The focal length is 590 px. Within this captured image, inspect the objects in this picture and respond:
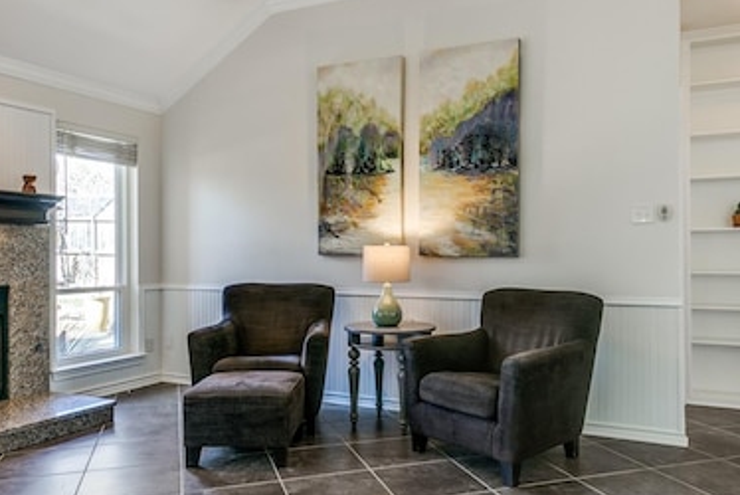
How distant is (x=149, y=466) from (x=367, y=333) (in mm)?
1410

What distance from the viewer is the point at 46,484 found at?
2.95 meters

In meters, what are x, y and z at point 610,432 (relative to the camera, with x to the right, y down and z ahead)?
(1.49, 1.14, 3.59)

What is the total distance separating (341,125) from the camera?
14.7 feet

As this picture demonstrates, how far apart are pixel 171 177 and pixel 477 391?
3.60 meters

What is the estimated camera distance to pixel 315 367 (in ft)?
12.1

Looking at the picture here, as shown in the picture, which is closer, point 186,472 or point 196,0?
point 186,472

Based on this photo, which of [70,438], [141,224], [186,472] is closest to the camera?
[186,472]

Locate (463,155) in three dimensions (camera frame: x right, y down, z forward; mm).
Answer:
(646, -625, 4029)

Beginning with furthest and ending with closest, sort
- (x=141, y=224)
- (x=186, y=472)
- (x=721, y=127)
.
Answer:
(x=141, y=224)
(x=721, y=127)
(x=186, y=472)

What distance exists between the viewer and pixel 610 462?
316 cm

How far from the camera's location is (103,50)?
463 cm

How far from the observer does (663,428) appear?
11.3ft

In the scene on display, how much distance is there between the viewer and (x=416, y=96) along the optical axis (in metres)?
4.24

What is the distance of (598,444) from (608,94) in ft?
6.95

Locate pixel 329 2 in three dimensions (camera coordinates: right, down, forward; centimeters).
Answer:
(-30, -187, 459)

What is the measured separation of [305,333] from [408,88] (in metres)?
1.90

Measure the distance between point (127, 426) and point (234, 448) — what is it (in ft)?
3.22

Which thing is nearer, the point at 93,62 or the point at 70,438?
the point at 70,438

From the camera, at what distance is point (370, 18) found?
4441mm

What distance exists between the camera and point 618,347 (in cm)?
359

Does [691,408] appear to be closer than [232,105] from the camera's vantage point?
Yes

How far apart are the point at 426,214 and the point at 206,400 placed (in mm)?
1914
